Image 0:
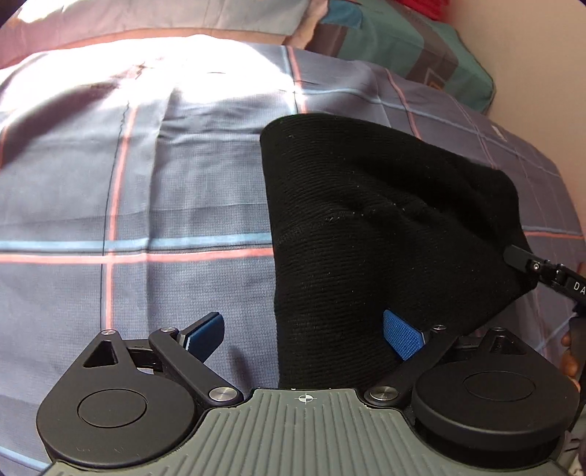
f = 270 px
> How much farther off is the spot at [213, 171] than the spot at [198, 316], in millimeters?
Around 35 mm deeper.
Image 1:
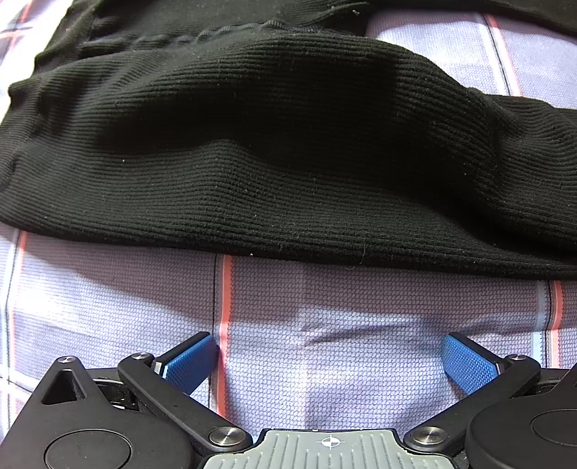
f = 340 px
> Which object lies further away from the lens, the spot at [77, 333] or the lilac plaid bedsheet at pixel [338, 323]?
The spot at [77, 333] is the more distant one.
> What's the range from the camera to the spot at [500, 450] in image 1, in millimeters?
Around 45 mm.
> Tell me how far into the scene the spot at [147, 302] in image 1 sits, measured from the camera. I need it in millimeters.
It's roughly 159 mm from the lens.
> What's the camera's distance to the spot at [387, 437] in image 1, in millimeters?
The depth is 62 mm.
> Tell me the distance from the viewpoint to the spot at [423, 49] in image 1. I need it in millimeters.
The depth is 180 mm.
